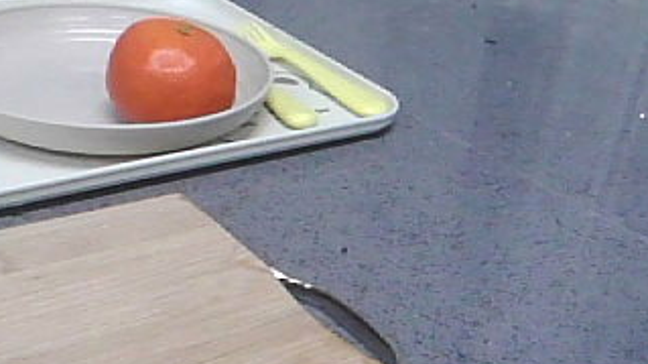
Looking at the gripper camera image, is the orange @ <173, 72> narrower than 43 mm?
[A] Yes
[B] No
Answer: [B]
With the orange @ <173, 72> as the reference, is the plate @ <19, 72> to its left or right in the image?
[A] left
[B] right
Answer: [A]
